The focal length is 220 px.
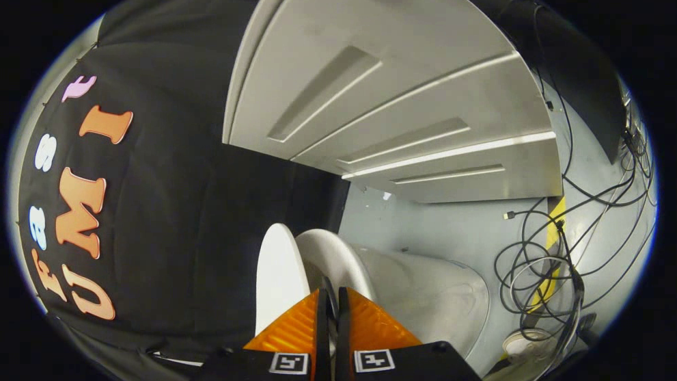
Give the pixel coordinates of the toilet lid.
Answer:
(279, 277)

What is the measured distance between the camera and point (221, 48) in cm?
56.1

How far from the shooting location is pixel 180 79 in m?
0.508

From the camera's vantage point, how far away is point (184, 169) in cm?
58.0

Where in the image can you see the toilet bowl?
[428, 290]

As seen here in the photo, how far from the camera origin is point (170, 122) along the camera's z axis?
0.525 metres

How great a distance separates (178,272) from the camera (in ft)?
1.926
